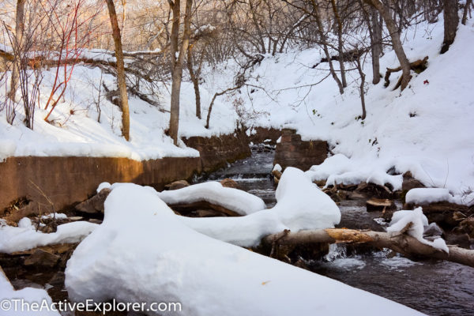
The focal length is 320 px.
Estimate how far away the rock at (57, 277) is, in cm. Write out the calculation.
Endpoints: (47, 283), (63, 283)
Real size ~ 16.4 cm
Size in the image = 63 - 47 = 16 px
Depth = focal length * real size / size in the image = 320 * 16.4 / 16 = 328.0 cm
